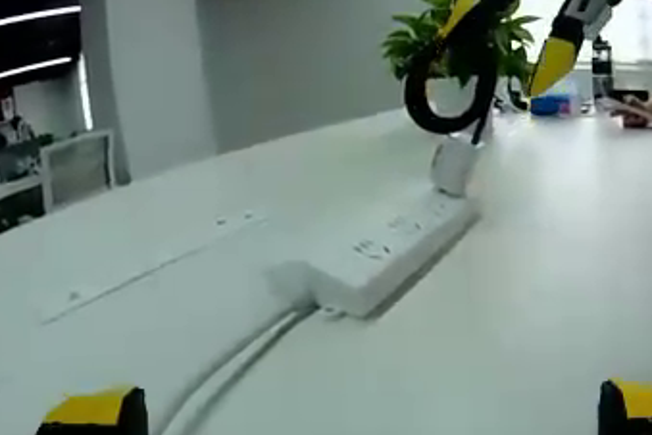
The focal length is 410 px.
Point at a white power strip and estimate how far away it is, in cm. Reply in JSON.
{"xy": [360, 262], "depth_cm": 25.8}
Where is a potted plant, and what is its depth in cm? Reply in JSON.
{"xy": [451, 89], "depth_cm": 87.1}
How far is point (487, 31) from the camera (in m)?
0.321
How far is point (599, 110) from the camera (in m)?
1.045
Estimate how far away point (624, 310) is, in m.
0.206
